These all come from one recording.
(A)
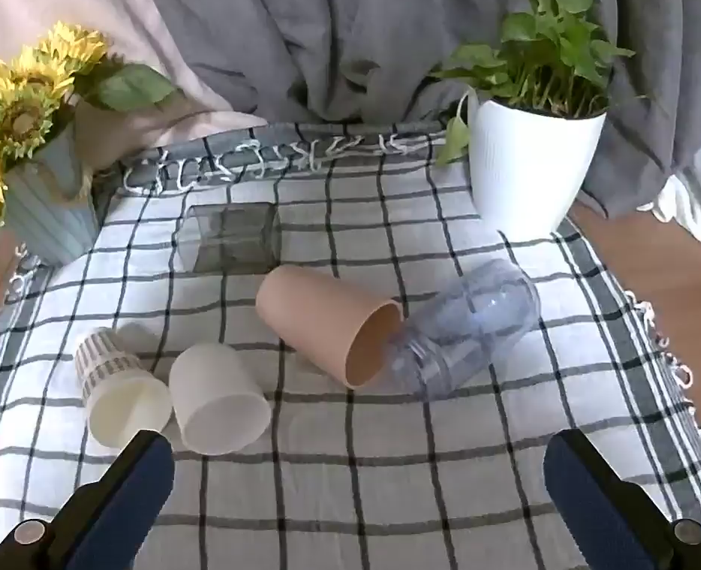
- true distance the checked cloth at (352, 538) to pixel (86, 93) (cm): 53
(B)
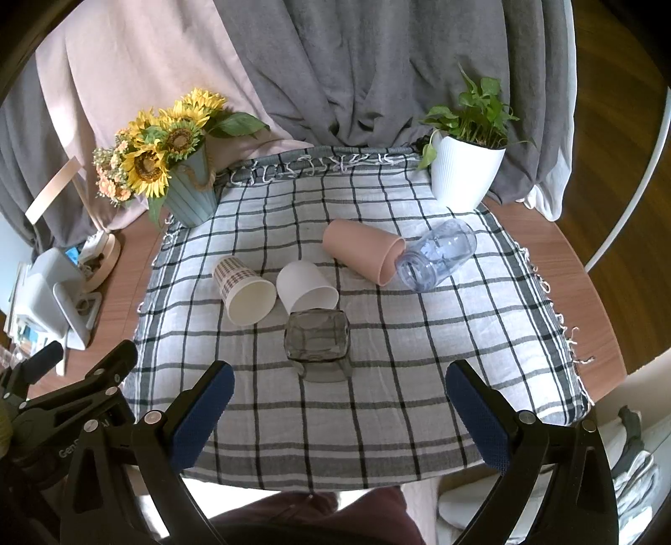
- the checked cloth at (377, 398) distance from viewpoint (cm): 28
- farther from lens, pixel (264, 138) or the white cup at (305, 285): pixel (264, 138)
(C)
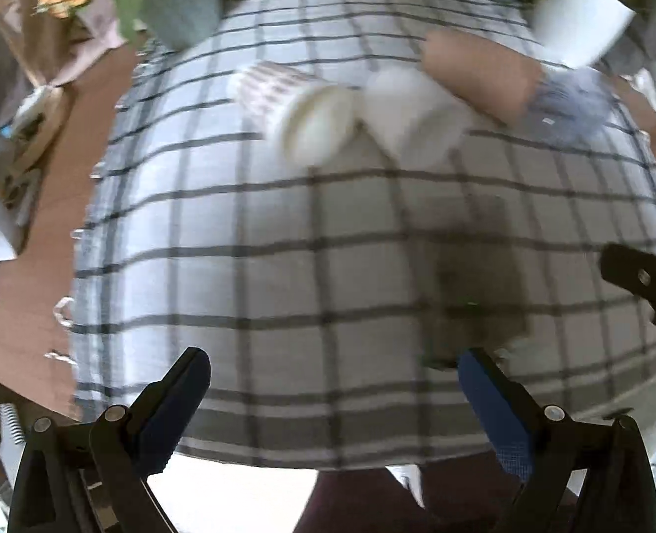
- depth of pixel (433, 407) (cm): 18
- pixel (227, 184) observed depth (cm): 24
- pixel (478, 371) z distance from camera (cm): 9
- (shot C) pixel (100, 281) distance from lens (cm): 22
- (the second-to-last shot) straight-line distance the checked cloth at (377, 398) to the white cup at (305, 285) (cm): 16
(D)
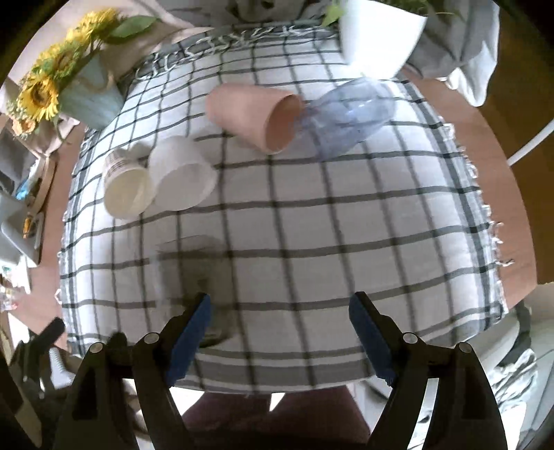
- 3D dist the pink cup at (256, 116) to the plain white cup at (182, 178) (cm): 9
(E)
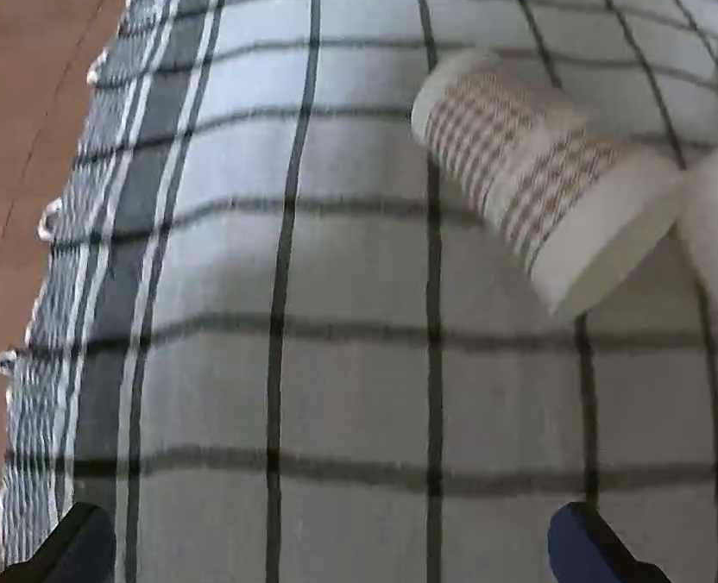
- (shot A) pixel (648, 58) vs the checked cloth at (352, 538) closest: checked cloth at (352, 538)
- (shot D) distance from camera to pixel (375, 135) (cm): 24
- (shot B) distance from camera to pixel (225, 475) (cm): 23
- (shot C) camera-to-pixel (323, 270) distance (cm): 21
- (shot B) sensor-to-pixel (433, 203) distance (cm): 47
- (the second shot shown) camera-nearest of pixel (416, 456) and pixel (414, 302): pixel (416, 456)
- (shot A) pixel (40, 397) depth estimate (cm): 37
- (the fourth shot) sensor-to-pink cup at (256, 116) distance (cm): 18
